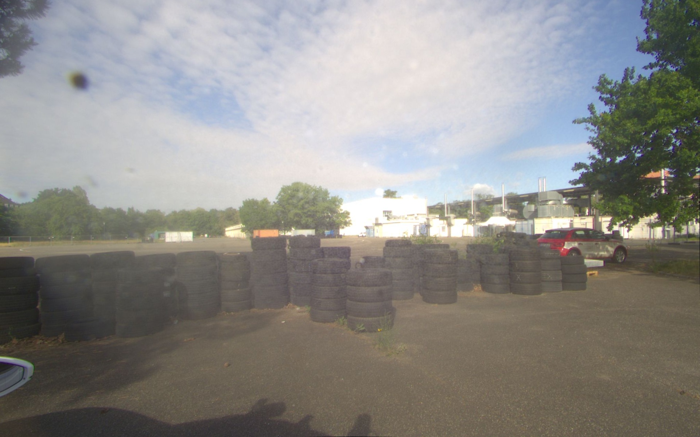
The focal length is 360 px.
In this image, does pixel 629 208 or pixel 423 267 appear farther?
pixel 629 208

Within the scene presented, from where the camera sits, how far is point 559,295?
801 centimetres

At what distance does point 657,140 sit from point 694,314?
6986mm

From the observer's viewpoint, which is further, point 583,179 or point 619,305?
point 583,179

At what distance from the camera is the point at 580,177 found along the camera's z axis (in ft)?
42.0

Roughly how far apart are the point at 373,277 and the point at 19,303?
5131 millimetres

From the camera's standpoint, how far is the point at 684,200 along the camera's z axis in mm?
10146

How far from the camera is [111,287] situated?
5.65 m

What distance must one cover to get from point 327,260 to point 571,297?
5.52 meters

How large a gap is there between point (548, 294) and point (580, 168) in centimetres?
617

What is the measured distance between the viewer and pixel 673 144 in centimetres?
1076

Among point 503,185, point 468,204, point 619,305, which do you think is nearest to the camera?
point 619,305

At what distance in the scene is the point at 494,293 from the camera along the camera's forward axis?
8.30m

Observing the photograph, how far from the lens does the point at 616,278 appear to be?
10.8m

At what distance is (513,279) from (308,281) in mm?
4846

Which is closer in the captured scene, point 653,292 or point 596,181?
point 653,292

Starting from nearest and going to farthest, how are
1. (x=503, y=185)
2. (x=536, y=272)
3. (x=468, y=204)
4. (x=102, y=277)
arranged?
(x=102, y=277) < (x=536, y=272) < (x=503, y=185) < (x=468, y=204)

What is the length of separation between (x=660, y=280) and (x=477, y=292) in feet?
20.0

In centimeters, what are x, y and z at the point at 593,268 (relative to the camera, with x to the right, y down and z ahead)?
(780, 136, 1150)

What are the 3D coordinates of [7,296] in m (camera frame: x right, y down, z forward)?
(-4.93, 0.99, 5.13)

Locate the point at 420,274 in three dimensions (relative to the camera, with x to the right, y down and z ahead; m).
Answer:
(1.53, 1.04, 7.86)

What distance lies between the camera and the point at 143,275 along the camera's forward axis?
514cm

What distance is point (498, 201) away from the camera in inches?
2740
